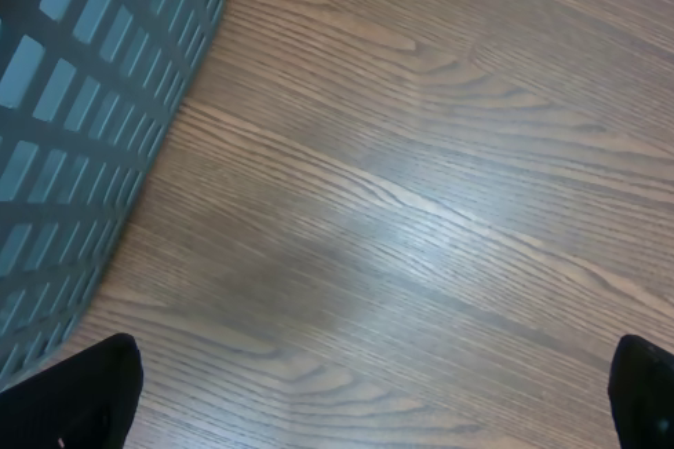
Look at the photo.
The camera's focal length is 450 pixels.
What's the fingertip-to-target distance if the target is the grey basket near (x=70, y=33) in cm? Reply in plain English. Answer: The fingertips are 18 cm from the grey basket.
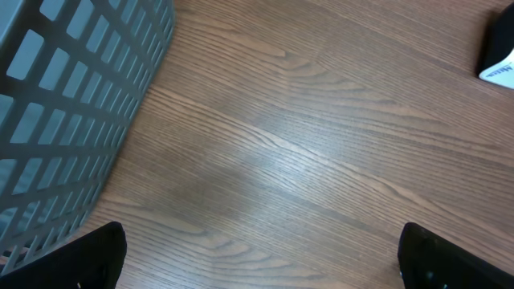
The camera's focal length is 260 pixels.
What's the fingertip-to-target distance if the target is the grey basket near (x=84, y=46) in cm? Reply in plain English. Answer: The fingertips are 18 cm from the grey basket.
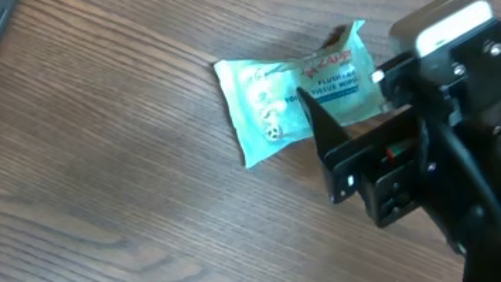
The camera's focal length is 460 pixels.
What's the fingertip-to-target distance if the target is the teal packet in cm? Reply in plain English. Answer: The fingertips are 28 cm from the teal packet.
